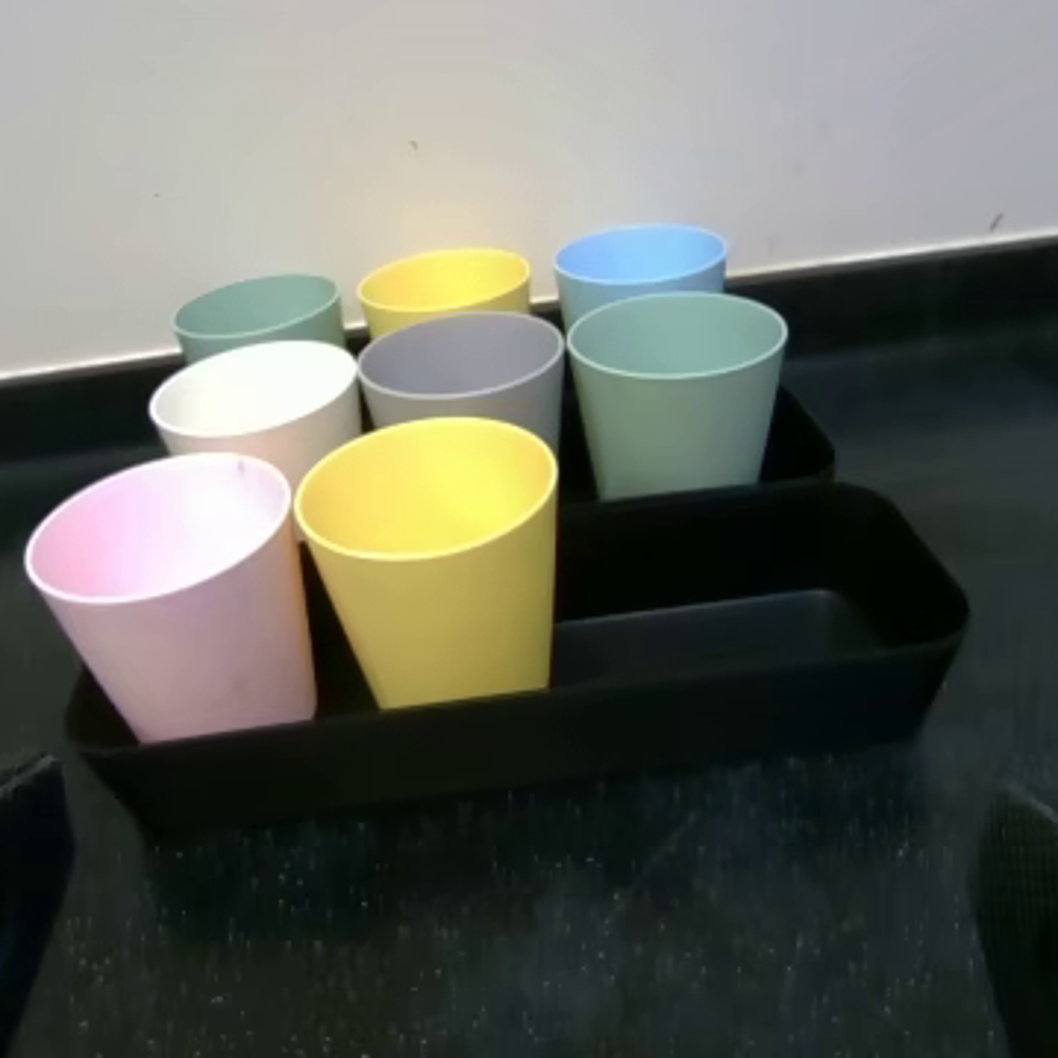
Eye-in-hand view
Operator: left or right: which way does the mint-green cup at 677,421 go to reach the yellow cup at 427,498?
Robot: left
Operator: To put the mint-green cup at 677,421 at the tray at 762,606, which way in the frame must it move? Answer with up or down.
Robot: down
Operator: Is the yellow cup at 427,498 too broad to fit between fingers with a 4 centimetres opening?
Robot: Yes.
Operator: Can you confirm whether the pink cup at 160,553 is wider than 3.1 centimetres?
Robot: Yes.
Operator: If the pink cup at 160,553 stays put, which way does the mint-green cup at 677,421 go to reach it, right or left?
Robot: left
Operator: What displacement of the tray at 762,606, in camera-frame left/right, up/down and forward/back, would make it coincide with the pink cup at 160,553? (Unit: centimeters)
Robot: 19.6 to the left / 2.0 up / 4.4 back
